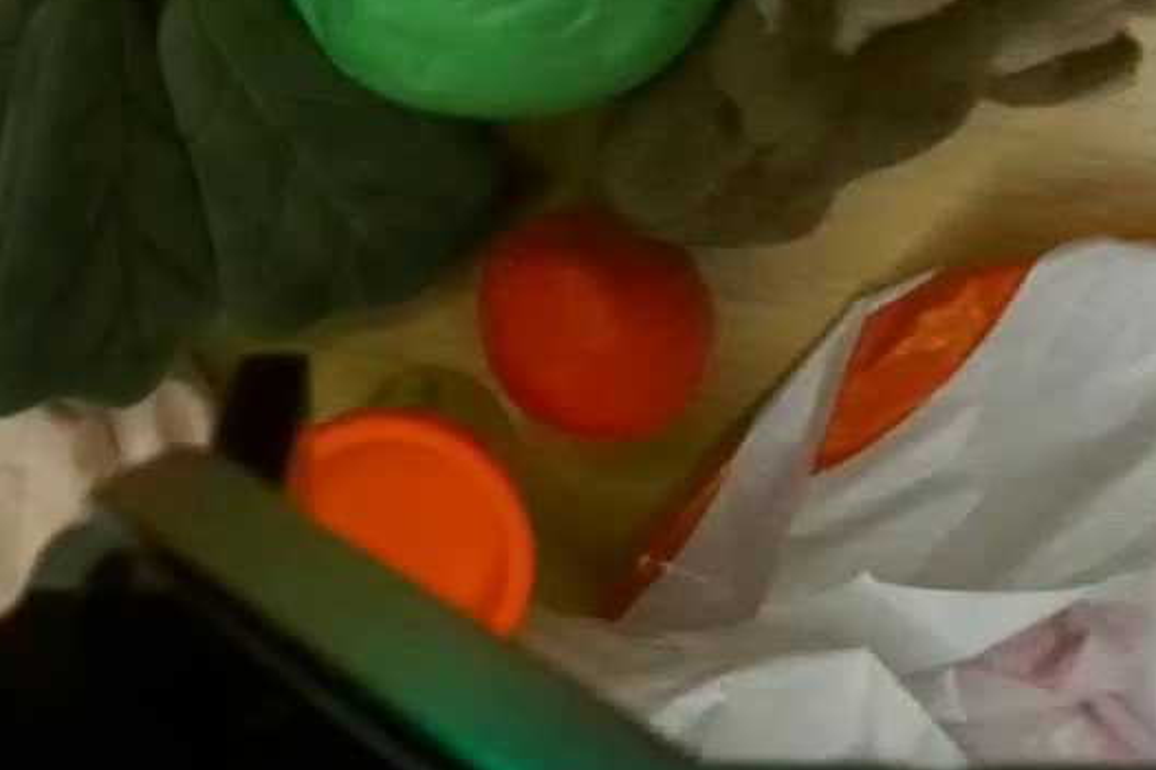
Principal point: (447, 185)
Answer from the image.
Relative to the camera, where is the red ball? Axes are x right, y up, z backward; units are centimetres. (2.8, -2.6, -29.8)
